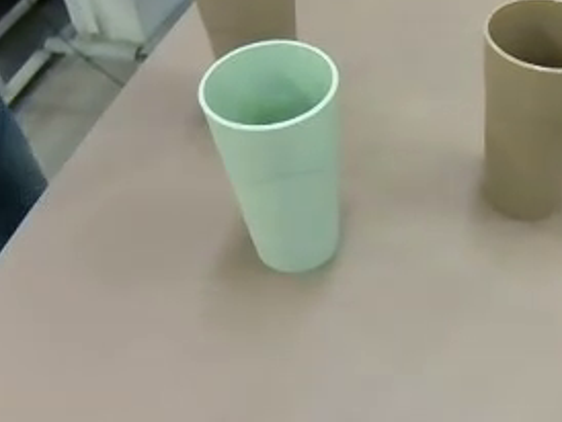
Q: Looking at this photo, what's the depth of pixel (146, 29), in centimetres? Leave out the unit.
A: 232.5
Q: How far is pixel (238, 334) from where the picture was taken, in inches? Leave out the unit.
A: 21.0
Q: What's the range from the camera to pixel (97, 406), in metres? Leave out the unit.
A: 0.508
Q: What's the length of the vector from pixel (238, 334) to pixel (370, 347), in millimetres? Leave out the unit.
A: 95
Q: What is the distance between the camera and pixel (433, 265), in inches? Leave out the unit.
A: 21.7
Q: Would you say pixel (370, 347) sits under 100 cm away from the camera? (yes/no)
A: Yes
